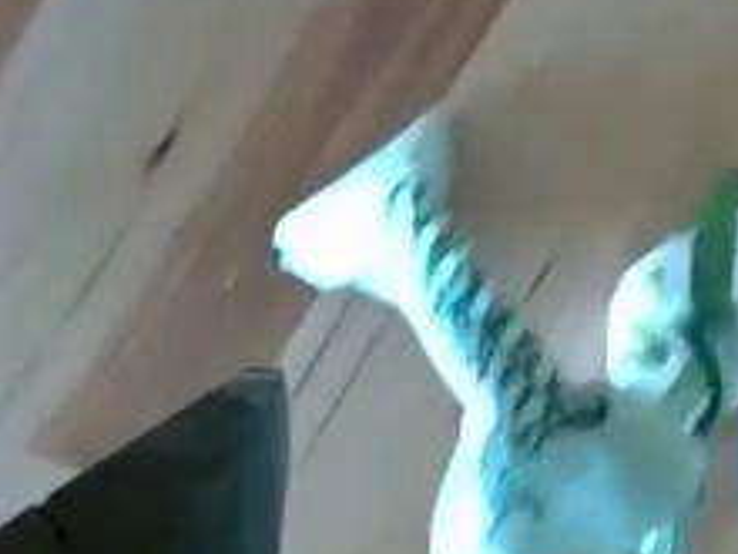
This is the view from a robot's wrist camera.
(1) Distance of the spot at column 655, row 424 from the lens in centimeters? Roughly is fine. Tell me briefly.
Solution: It's about 12 cm away.
(2) Estimate depth: the spot at column 11, row 105. In centimeters, please. Roughly is fine. Tell me briefly.
Solution: Maybe 12 cm.
(3) Quick one: depth of the spot at column 585, row 88 in centimeters? Roughly is fine. Tell me briefly.
Solution: The camera is 13 cm from the spot at column 585, row 88.
(4) If you measured straight from the spot at column 729, row 209 to the spot at column 434, row 505 with a ruler, what would you get in centimeters? Roughly is fine. Tell me briefly.
Solution: Somewhere around 5 cm.
(5) Distance from the spot at column 11, row 105 to the spot at column 585, row 88 in centimeters? Roughly is fine. Tell me briefly.
Solution: It's about 7 cm.
